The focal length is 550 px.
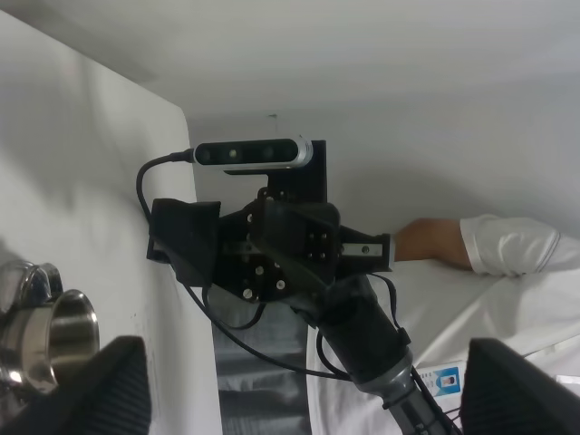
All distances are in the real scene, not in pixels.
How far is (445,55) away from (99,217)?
51.6 centimetres

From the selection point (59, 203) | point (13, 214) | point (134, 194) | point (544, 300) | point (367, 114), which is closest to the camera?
point (13, 214)

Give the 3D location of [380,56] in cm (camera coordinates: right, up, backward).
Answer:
(11.3, 21.8, -73.2)

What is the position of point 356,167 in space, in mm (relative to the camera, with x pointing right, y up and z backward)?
(109, 95, -961)

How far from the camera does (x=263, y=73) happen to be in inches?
29.47

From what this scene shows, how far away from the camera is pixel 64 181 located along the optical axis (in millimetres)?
419

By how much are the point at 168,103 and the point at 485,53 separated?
433 mm

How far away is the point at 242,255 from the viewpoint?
0.325 metres

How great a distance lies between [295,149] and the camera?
31.9 centimetres

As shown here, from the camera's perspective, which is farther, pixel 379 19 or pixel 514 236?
pixel 514 236

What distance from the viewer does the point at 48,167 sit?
0.396 metres

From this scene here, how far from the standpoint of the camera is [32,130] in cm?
38.0

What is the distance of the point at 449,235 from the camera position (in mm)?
840

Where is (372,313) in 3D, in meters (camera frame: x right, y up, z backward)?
(0.056, -0.066, -0.394)

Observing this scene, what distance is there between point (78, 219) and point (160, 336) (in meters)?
0.205

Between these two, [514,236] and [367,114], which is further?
[367,114]

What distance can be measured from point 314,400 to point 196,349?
0.201 m

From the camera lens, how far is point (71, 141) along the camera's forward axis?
0.438 m

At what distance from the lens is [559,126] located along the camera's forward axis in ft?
2.990

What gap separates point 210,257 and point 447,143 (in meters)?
0.715

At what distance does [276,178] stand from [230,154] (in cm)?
4.1

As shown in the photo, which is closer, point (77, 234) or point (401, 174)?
point (77, 234)

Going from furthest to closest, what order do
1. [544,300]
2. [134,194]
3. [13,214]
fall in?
[544,300] → [134,194] → [13,214]
